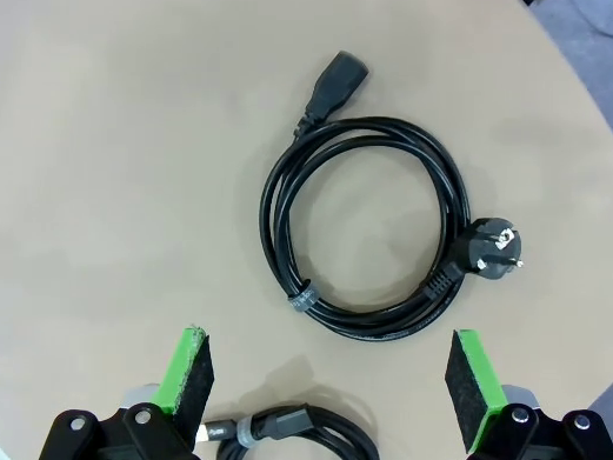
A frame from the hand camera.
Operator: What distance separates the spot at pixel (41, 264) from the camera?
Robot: 0.278 m
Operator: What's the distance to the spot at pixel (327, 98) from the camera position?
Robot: 0.249 m
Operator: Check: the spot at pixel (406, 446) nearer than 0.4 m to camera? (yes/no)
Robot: Yes
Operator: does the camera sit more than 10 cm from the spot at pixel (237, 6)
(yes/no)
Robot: Yes
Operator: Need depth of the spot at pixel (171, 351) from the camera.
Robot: 0.284 m
